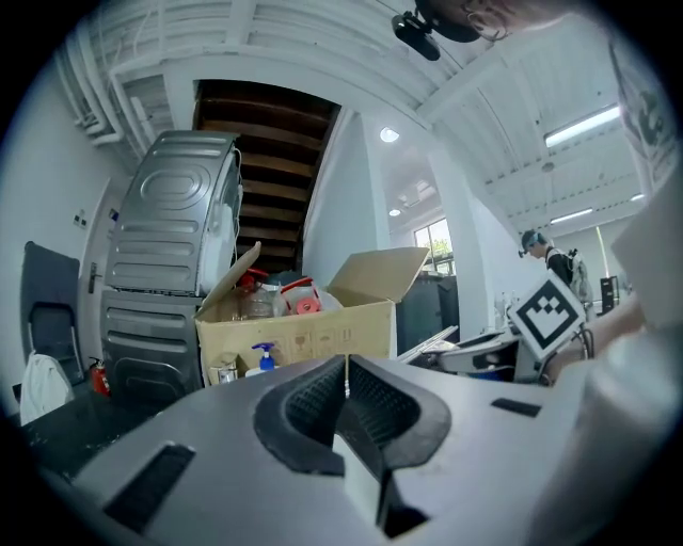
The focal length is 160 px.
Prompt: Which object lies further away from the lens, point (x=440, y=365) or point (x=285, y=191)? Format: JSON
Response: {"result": "point (x=285, y=191)"}

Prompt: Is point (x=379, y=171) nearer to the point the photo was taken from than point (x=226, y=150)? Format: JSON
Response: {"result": false}

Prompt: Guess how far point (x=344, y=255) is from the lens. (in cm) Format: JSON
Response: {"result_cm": 116.2}

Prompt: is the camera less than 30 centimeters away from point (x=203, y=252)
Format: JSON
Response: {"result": false}

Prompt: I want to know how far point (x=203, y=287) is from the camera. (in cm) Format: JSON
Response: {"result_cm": 51.5}

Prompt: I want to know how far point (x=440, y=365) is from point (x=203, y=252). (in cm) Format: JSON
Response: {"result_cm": 80.0}

